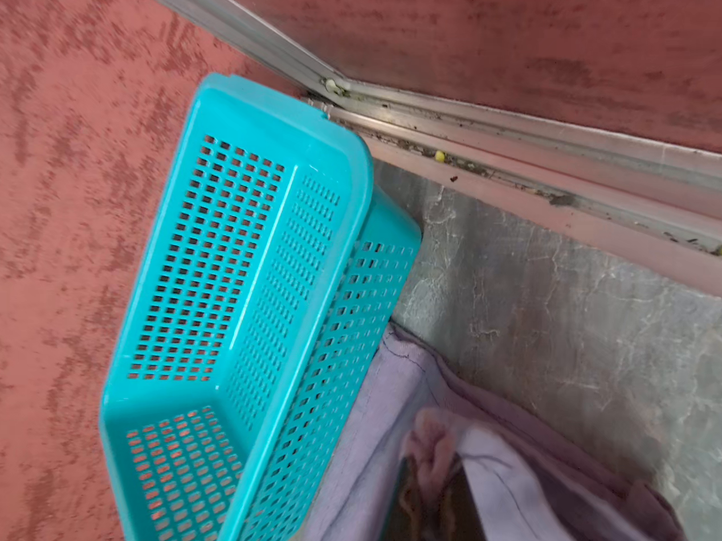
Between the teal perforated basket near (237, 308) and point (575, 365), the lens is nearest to point (575, 365).
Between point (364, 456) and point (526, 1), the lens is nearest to point (526, 1).
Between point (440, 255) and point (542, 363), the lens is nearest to point (542, 363).
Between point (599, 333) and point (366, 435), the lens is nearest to point (599, 333).
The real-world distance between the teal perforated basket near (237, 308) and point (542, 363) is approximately 34.5 cm.
